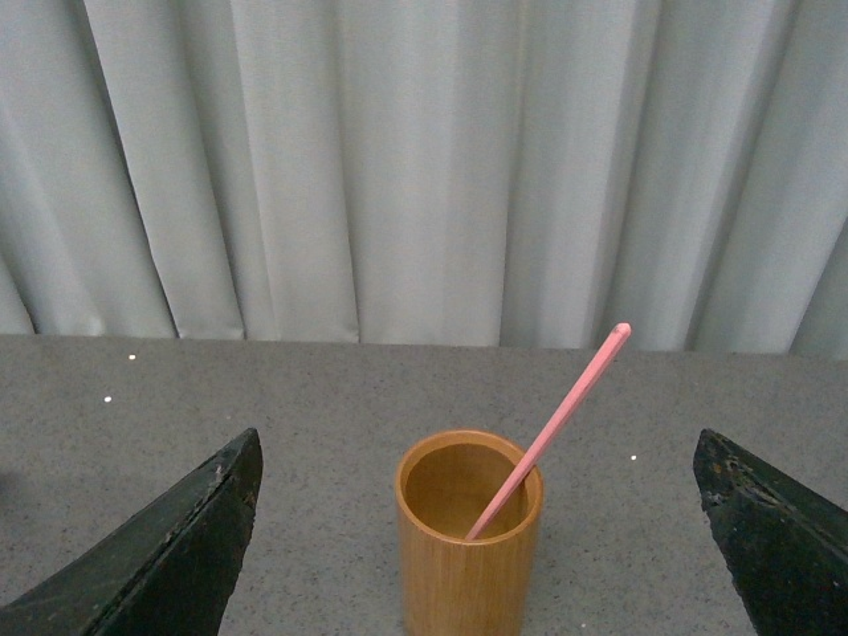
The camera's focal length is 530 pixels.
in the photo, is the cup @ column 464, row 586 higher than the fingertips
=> no
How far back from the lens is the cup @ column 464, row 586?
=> 274 mm
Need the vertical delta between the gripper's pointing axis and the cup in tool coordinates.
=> down by 186 mm
